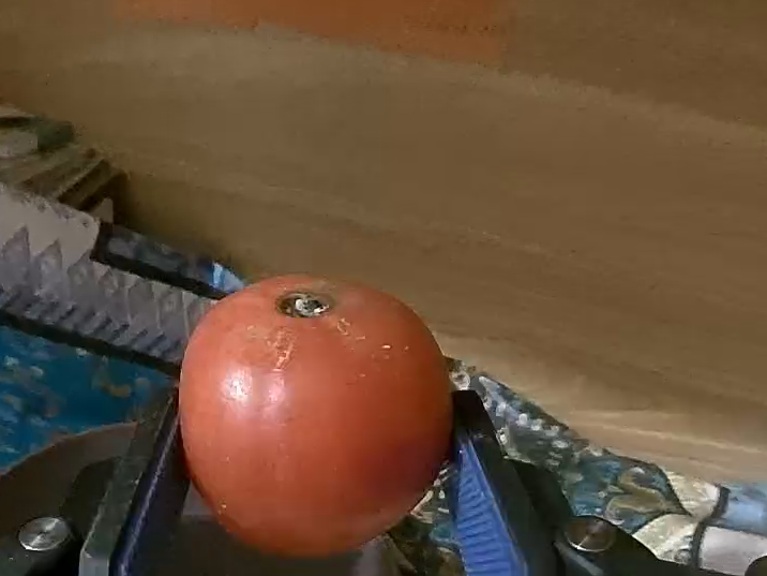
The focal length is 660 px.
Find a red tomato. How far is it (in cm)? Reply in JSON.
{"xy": [314, 386], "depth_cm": 9.2}
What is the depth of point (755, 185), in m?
0.236
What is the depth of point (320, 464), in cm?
9.0
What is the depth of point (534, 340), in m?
0.315
